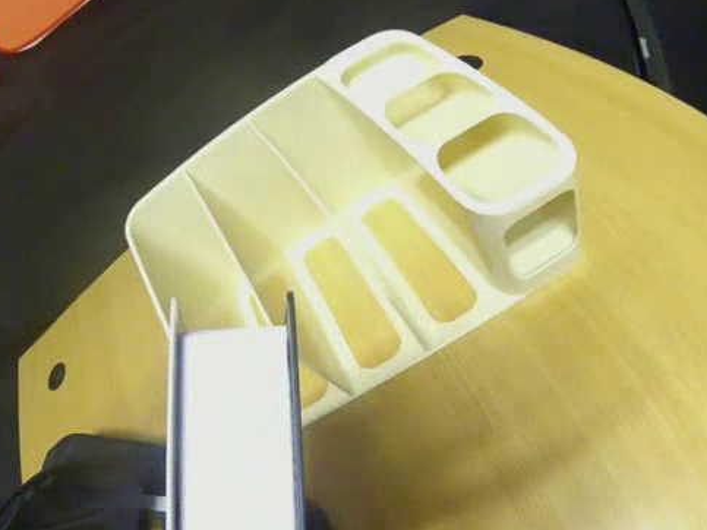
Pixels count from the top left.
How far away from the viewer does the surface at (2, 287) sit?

619 mm

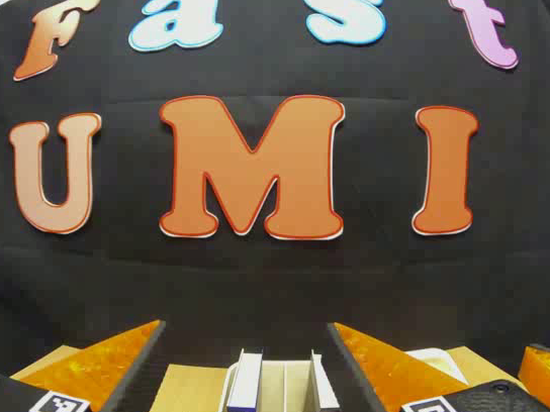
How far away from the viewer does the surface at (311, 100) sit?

612 mm

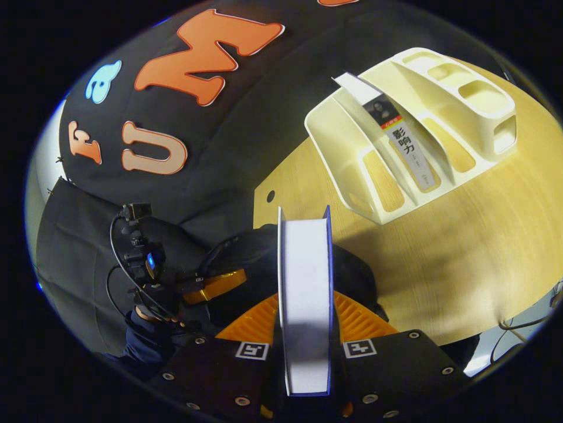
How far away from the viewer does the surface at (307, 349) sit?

93 mm

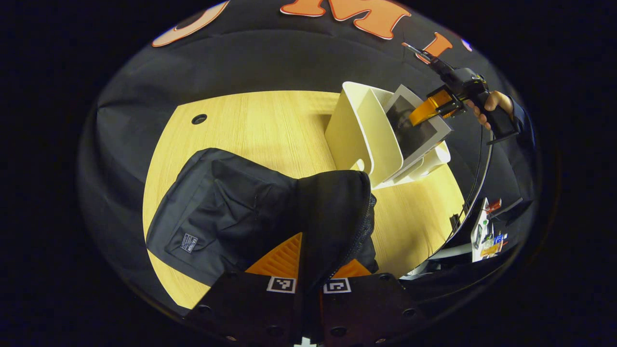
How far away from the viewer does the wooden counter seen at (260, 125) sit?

421 mm

